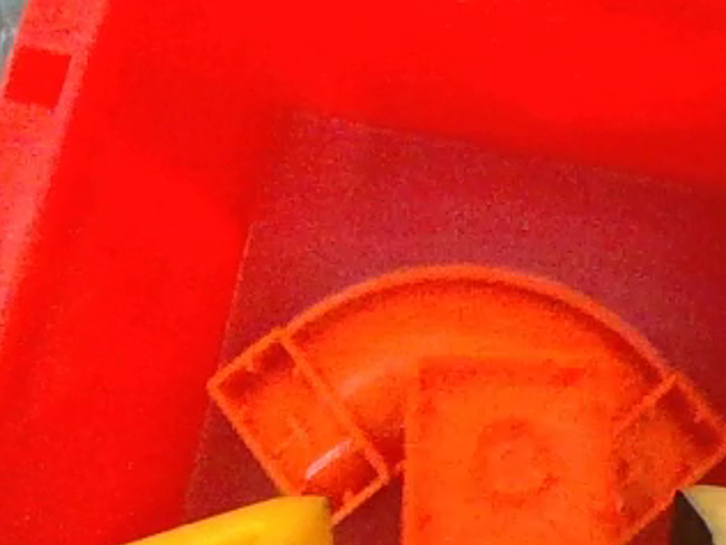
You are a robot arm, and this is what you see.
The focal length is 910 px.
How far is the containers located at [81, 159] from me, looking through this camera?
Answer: About 11 centimetres.
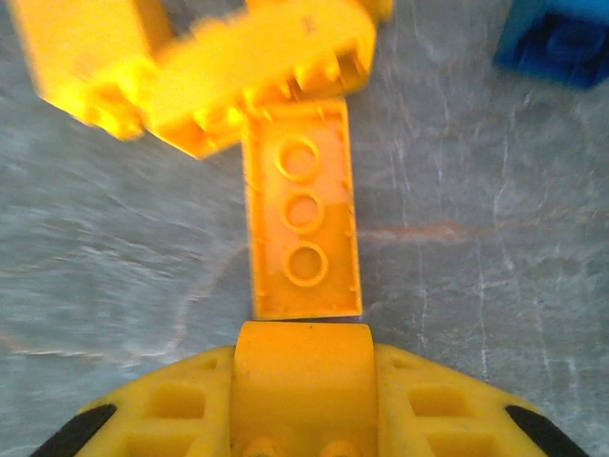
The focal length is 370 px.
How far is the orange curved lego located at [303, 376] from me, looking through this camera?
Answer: About 8 centimetres.
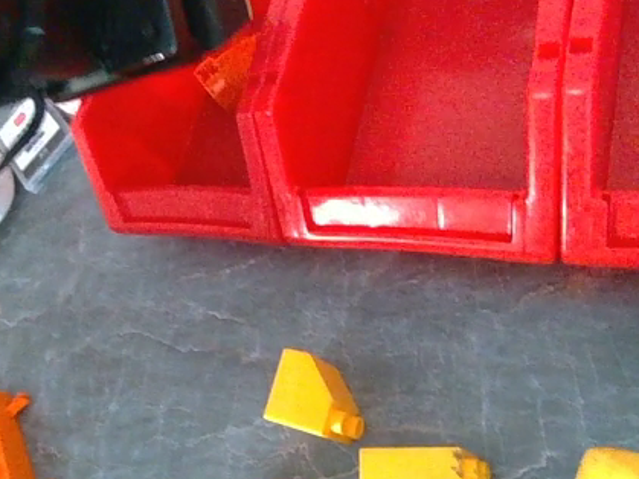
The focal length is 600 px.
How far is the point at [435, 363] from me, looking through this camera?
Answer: About 26 centimetres.
